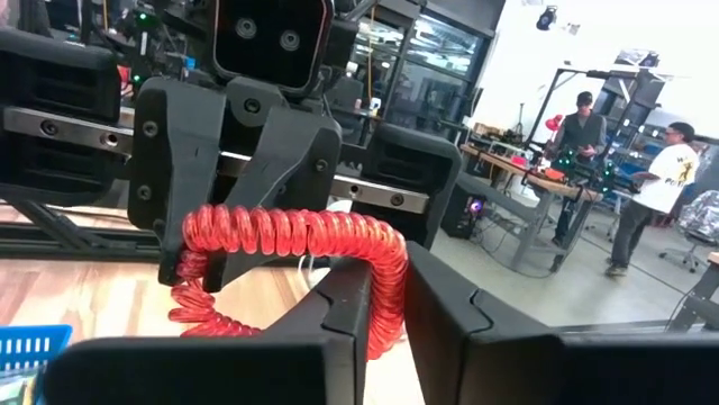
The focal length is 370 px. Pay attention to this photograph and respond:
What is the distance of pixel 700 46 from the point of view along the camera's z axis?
4235 mm

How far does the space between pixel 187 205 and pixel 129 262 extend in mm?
581

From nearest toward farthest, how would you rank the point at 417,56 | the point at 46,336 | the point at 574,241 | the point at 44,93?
1. the point at 44,93
2. the point at 46,336
3. the point at 574,241
4. the point at 417,56

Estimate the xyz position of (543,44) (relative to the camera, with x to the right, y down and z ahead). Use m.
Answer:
(2.503, -2.107, 4.887)

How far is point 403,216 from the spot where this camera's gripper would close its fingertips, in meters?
0.064

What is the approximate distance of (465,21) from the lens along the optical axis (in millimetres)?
4881

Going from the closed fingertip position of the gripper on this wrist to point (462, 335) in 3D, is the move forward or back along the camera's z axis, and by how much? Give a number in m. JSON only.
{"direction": "back", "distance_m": 0.047}

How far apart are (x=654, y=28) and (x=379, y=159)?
19.826 feet

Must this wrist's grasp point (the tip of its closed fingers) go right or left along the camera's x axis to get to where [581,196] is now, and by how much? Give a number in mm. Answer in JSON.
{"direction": "right", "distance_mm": 1917}

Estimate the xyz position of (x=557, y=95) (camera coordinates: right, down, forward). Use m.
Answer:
(1.990, -1.054, 3.608)

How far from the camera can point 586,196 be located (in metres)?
3.163

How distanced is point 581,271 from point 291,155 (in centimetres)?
437.3

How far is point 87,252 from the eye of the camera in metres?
0.567

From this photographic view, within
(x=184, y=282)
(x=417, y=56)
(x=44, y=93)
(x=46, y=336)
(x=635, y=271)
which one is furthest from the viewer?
(x=417, y=56)

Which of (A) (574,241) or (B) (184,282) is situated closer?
(B) (184,282)

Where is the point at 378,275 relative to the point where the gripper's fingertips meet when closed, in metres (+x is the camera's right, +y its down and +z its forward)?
(-0.005, 0.000, -0.017)

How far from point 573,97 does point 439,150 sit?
13.574ft

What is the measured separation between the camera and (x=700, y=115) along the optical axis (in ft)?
14.136

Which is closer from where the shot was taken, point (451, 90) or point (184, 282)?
point (184, 282)

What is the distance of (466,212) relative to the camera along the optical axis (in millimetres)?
3519

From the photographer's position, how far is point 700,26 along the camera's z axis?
4226 mm

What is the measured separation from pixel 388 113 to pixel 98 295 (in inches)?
191.46

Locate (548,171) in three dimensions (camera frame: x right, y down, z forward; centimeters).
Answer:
(176.4, -27.8, 335.6)

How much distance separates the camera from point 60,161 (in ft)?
0.457

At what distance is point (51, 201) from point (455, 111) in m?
5.433

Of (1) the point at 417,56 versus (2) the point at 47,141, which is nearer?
(2) the point at 47,141

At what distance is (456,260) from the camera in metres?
3.203
